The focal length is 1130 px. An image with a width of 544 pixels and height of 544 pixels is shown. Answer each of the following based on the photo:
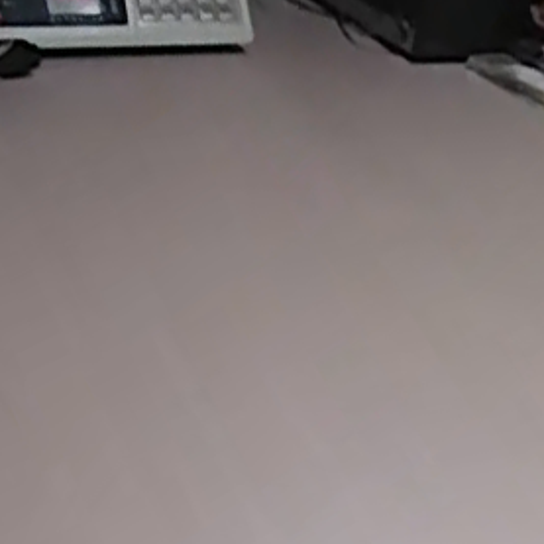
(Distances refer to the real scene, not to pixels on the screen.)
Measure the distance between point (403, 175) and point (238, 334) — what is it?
276 mm

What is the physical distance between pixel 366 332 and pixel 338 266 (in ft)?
0.294

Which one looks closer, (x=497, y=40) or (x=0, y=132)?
(x=0, y=132)

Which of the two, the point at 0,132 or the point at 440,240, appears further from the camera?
the point at 440,240

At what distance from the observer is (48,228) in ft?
4.160

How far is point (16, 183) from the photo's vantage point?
1.219 m

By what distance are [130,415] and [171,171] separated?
0.312m

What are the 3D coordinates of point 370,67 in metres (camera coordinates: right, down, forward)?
(0.112, -0.234, 1.334)

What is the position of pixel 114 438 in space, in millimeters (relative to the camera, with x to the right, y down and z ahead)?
(-198, 210, 1411)

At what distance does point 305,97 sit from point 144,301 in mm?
306

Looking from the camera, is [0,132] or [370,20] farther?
[370,20]

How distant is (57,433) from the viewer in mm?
1373

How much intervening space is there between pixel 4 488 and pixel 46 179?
0.416m

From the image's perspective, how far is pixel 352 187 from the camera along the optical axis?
133.3cm

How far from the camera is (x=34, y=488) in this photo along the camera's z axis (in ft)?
4.630

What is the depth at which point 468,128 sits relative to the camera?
129.5cm

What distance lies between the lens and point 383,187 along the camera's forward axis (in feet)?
4.383

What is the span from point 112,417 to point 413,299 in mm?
397

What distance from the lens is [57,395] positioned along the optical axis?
1373mm

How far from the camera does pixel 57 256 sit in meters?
1.280

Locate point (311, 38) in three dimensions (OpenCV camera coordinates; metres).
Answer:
(0.044, -0.263, 1.309)
